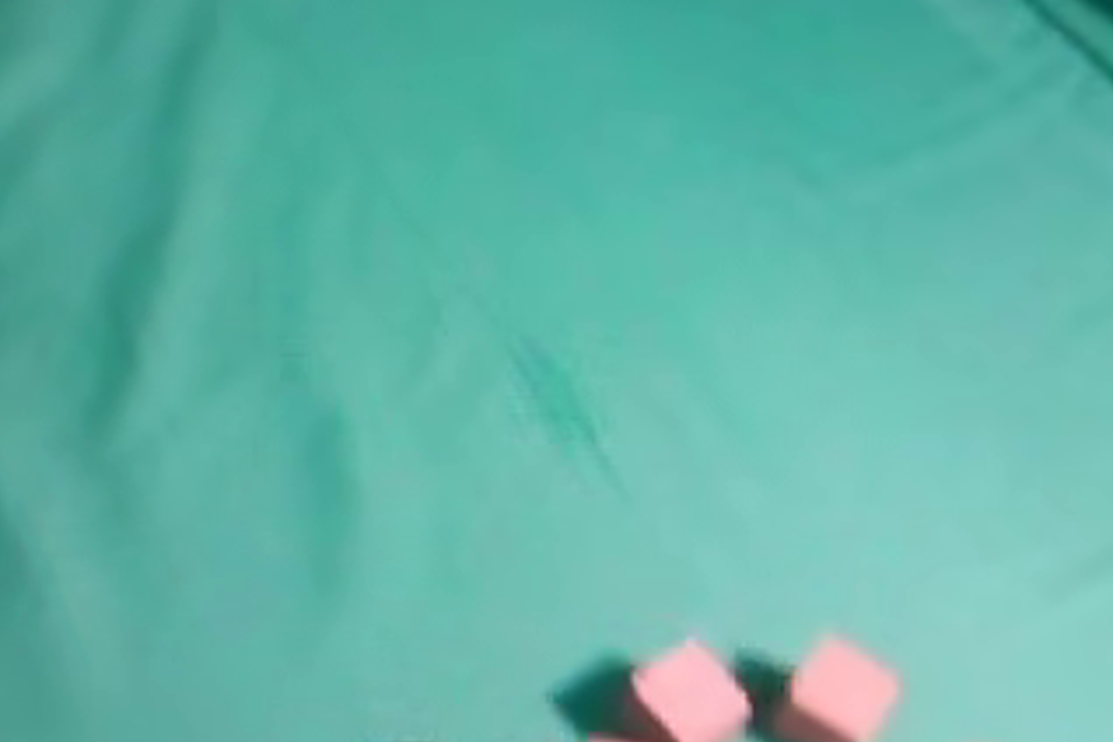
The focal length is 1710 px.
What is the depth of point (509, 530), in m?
0.654
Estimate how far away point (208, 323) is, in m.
0.708
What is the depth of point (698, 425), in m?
0.698
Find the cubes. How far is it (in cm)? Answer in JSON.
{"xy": [838, 698], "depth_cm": 58.8}
